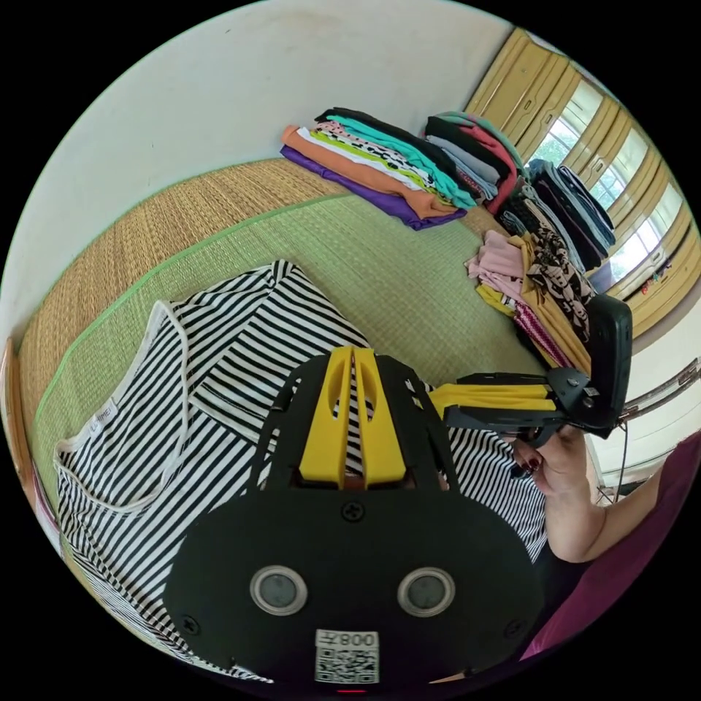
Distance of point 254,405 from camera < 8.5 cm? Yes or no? no
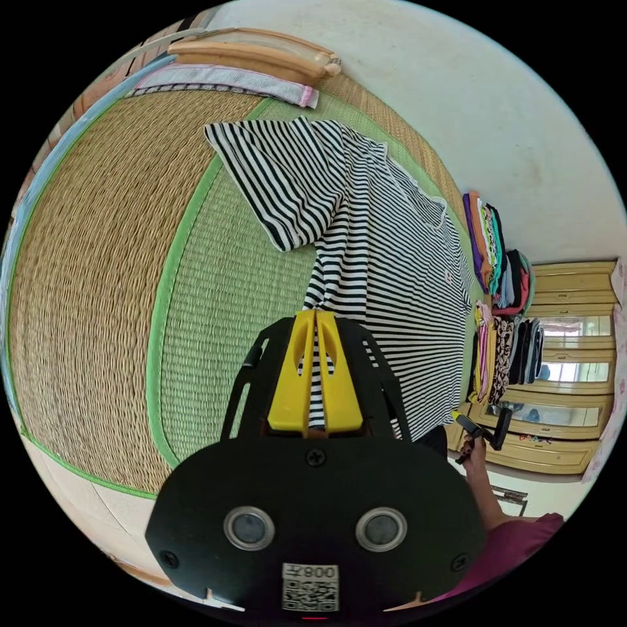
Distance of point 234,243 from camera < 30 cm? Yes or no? yes
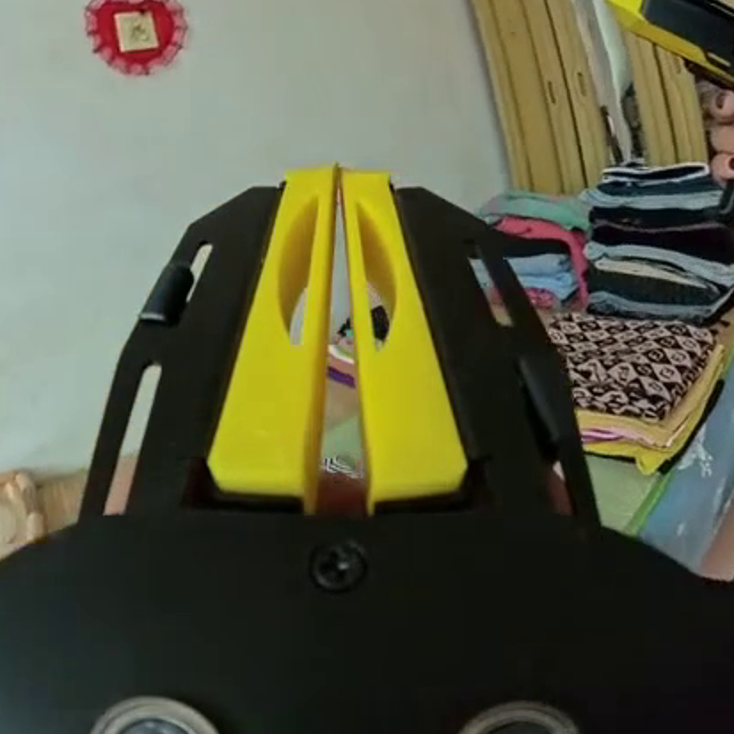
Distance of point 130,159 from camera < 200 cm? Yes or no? yes
